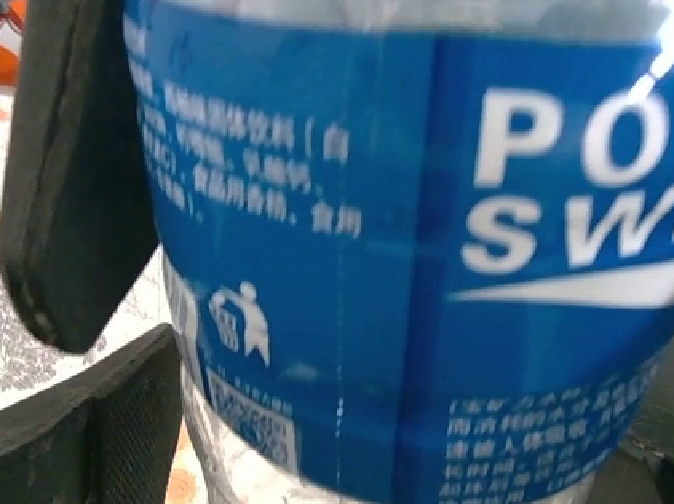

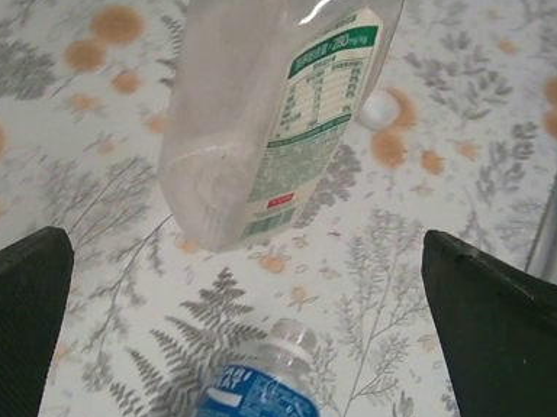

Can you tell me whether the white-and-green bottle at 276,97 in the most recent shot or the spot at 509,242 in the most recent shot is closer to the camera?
the white-and-green bottle at 276,97 in the most recent shot
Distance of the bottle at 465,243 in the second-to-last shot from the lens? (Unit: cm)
5.6 cm
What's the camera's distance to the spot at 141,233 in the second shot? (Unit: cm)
37.8 cm
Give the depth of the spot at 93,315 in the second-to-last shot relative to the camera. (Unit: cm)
6.2 cm
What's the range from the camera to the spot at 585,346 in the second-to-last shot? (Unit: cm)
6.3 cm
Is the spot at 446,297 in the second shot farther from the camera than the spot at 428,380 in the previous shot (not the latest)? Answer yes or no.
yes
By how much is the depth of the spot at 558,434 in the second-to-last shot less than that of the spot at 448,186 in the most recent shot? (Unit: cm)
39.4 cm
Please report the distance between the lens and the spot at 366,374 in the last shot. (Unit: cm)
38.4 cm
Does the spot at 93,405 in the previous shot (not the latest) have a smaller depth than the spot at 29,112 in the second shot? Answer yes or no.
yes
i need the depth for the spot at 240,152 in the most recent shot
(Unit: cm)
19.8 cm
